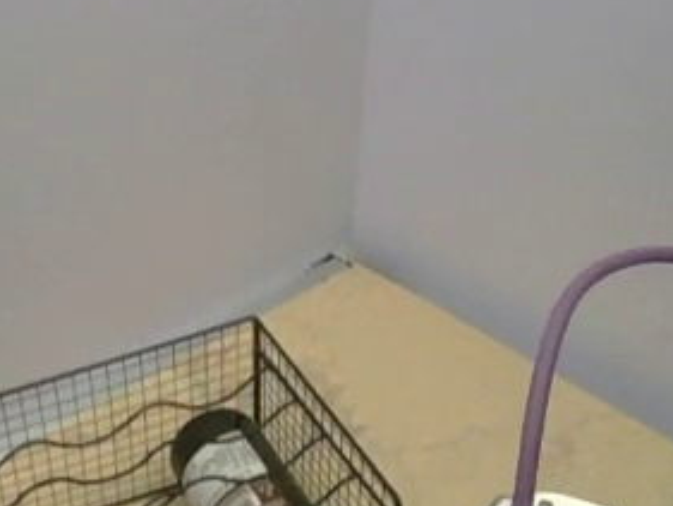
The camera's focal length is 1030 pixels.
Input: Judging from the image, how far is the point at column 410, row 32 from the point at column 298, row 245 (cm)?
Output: The distance is about 22.7 centimeters.
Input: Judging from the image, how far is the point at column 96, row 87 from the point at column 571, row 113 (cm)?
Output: The distance is about 37.6 centimeters.
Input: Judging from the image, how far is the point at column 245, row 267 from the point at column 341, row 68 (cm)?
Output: The distance is about 20.2 centimeters.
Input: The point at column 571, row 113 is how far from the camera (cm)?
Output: Somewhere near 88.9 centimeters.
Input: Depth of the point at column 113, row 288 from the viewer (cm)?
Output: Looks like 88.2 centimeters.
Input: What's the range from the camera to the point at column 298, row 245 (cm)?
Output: 105.6 centimeters or so.
